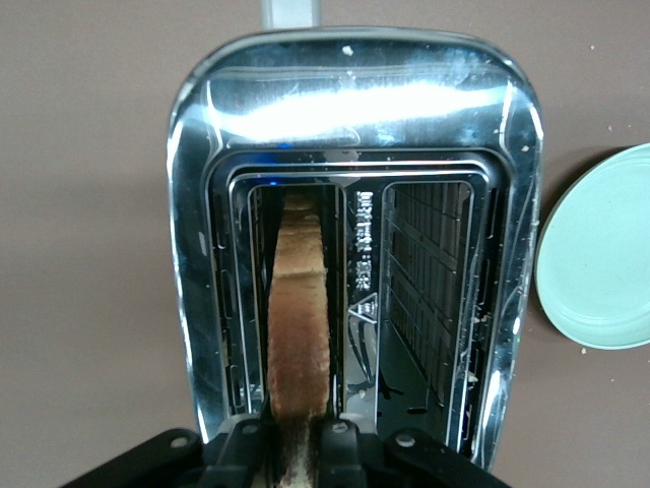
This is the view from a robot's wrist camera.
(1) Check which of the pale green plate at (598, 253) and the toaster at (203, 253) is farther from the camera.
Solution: the pale green plate
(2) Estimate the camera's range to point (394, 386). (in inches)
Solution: 8.9 inches
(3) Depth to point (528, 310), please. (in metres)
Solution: 0.390 metres
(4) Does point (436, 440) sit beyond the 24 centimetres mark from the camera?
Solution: no
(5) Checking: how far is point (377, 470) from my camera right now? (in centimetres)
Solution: 10.6 centimetres
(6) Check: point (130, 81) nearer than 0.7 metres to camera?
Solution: yes
